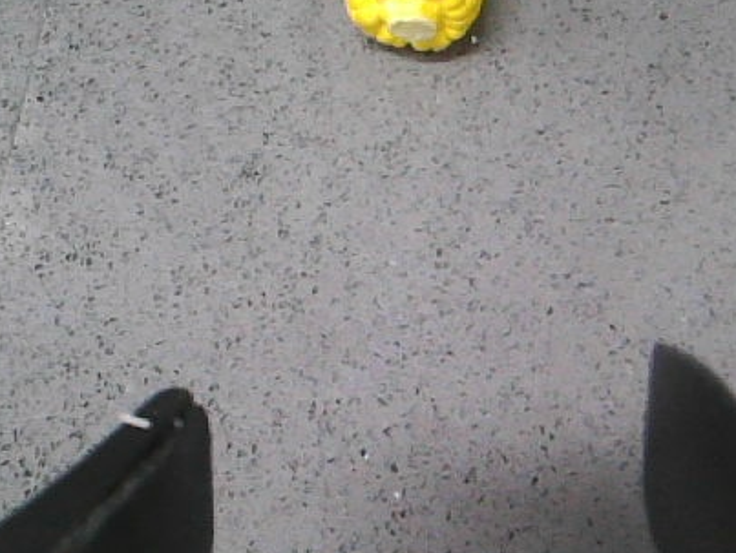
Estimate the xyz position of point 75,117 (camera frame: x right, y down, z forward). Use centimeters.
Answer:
(-10.4, -5.7, 32.6)

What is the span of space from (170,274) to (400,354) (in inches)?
3.17

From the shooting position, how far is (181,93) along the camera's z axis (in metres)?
0.33

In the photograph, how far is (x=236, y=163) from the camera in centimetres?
31.7

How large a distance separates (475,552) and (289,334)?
3.40 inches

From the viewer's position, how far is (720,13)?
336 mm

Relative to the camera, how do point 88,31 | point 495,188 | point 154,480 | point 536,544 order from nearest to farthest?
point 154,480
point 536,544
point 495,188
point 88,31

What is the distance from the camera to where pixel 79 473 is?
94 millimetres

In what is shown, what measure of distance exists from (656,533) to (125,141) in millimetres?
252

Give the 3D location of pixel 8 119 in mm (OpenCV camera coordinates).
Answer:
(-128, -56, 327)

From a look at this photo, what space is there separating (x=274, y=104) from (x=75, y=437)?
130 mm

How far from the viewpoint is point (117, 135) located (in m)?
0.32

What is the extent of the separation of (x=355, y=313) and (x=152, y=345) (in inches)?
2.54

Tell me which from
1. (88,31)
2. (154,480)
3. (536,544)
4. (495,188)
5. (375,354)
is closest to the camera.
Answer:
(154,480)

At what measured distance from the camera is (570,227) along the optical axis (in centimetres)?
30.3

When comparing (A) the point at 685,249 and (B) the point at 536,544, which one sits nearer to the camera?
(B) the point at 536,544

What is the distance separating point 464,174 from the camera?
312mm

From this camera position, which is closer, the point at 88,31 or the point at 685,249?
the point at 685,249

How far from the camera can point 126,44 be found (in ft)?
1.11

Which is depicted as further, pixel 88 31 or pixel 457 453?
pixel 88 31

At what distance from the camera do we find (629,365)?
28.3 cm

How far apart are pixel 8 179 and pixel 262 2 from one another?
11.3cm

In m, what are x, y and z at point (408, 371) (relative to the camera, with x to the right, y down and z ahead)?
(0.013, 0.030, 0.285)
